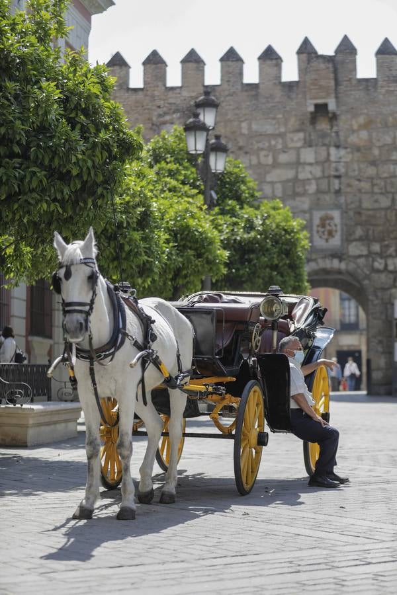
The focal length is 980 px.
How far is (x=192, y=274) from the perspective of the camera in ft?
61.1

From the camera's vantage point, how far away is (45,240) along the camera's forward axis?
11023mm

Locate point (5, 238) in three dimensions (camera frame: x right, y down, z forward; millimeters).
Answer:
(-2512, -763, 12820)

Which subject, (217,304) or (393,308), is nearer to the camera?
(217,304)

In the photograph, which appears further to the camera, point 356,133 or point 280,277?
point 356,133

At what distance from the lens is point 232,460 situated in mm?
11367

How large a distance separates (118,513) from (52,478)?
2.70m

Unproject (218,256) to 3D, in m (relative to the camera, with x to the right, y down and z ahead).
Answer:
(0.39, -0.80, 18.98)

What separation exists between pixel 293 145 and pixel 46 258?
70.5 feet

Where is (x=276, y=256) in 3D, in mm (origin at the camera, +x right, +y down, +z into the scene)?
(1968, -1030, 24922)

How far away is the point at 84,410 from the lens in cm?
670

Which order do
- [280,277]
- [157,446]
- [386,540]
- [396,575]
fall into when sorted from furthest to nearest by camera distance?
[280,277], [157,446], [386,540], [396,575]

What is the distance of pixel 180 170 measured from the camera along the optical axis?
79.2ft

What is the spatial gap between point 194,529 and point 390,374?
2751 centimetres

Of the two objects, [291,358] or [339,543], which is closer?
[339,543]

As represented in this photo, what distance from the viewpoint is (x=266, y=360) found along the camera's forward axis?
855 cm

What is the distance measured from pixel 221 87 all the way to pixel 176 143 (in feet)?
30.2

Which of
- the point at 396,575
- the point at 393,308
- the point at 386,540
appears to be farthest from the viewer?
the point at 393,308

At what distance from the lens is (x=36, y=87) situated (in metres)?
10.4

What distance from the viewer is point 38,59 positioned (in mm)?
10547

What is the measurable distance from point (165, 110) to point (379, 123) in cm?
737

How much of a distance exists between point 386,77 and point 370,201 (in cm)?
417

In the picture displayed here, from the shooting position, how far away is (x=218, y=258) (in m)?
19.0
